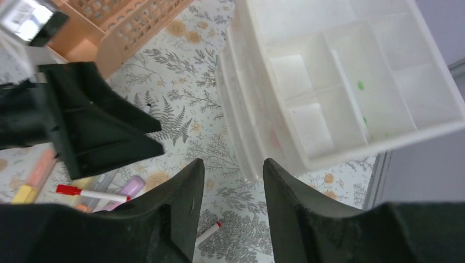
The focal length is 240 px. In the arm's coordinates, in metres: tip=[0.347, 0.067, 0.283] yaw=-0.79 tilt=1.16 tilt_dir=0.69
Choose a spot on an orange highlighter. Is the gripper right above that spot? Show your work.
Orange highlighter: pixel (29, 190)
Going straight down, the gripper lands at: (203, 187)
Offset right in the picture: about -0.255 m
Offset up in the picture: about -0.008 m
Picture right, in the arm's axes = (cos(yaw), sin(yaw)) = (cos(-0.79), sin(-0.79)) = (0.704, -0.710)
Picture up, in the arm's axes = (-sin(yaw), cos(yaw)) = (0.710, 0.704)
Move = offset right * picture right + offset up * picture up = -0.255 * (0.704, -0.710) + (-0.008) * (0.710, 0.704) = (-0.185, 0.175) m
Goal = tip + move = (0.347, 0.067) + (-0.185, 0.175) = (0.162, 0.242) m
Length of the move = sqrt((-0.185)^2 + 0.175^2) = 0.255 m
Lined up (within 0.02 m)? 0.255 >= 0.02, so no
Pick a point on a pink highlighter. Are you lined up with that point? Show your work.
Pink highlighter: pixel (134, 186)
Going straight down, the gripper lands at: (203, 187)
Offset right in the picture: about -0.110 m
Offset up in the picture: about 0.000 m
Picture right, in the arm's axes = (cos(yaw), sin(yaw)) = (cos(-0.79), sin(-0.79)) = (0.704, -0.710)
Picture up, in the arm's axes = (-sin(yaw), cos(yaw)) = (0.710, 0.704)
Move = offset right * picture right + offset up * picture up = -0.110 * (0.704, -0.710) + 0.000 * (0.710, 0.704) = (-0.077, 0.078) m
Goal = tip + move = (0.347, 0.067) + (-0.077, 0.078) = (0.270, 0.145) m
Length of the move = sqrt((-0.077)^2 + 0.078^2) = 0.110 m
Lined up (within 0.02 m)? 0.110 >= 0.02, so no
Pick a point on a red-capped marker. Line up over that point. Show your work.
Red-capped marker: pixel (68, 190)
Going straight down, the gripper lands at: (203, 187)
Offset right in the picture: about -0.199 m
Offset up in the picture: about -0.008 m
Picture right, in the arm's axes = (cos(yaw), sin(yaw)) = (cos(-0.79), sin(-0.79)) = (0.704, -0.710)
Picture up, in the arm's axes = (-sin(yaw), cos(yaw)) = (0.710, 0.704)
Move = offset right * picture right + offset up * picture up = -0.199 * (0.704, -0.710) + (-0.008) * (0.710, 0.704) = (-0.146, 0.136) m
Goal = tip + move = (0.347, 0.067) + (-0.146, 0.136) = (0.201, 0.203) m
Length of the move = sqrt((-0.146)^2 + 0.136^2) = 0.200 m
Already lined up (within 0.02 m)? 0.200 >= 0.02, so no
